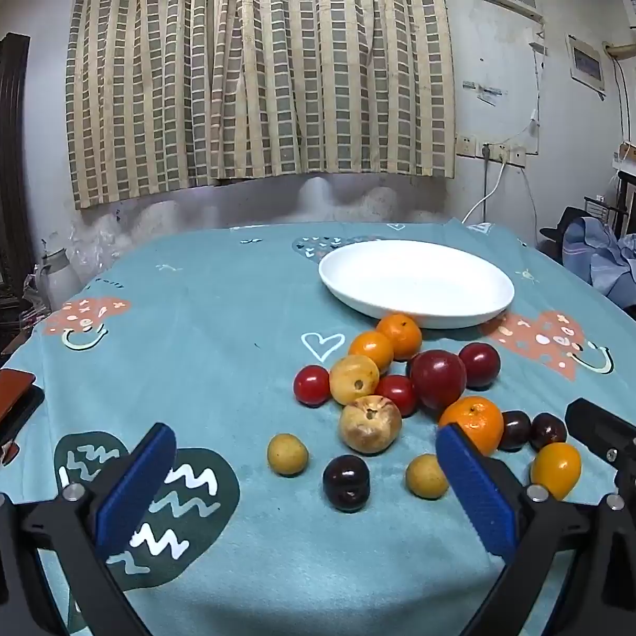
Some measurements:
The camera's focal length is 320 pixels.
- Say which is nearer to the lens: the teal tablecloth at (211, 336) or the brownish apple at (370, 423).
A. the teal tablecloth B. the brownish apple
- B
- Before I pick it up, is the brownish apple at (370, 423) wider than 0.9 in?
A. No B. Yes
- B
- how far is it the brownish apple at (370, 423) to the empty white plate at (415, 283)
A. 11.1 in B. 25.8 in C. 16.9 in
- A
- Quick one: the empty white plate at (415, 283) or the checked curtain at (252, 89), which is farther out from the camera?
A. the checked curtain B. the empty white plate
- A
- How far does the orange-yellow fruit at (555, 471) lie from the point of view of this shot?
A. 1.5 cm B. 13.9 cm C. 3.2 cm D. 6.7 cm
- B
